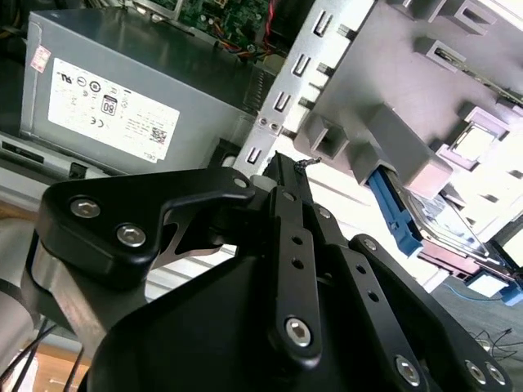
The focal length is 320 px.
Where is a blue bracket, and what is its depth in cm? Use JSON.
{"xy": [398, 218], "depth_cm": 27.9}
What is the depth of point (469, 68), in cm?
31.0
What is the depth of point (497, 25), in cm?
30.2
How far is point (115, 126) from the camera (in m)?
0.209
